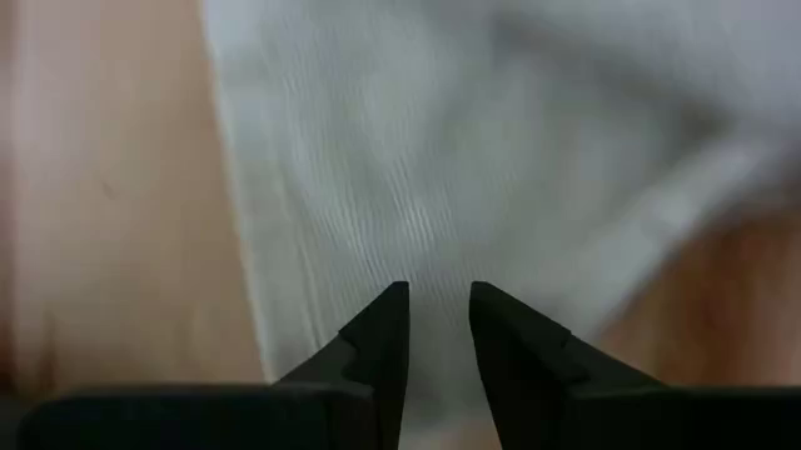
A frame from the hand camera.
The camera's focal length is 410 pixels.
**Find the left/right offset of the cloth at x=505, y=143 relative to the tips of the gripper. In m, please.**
right 0.020

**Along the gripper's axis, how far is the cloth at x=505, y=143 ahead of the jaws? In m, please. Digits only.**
0.025

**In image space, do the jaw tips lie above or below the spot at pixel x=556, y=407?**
above

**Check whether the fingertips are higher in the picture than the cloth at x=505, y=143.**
no

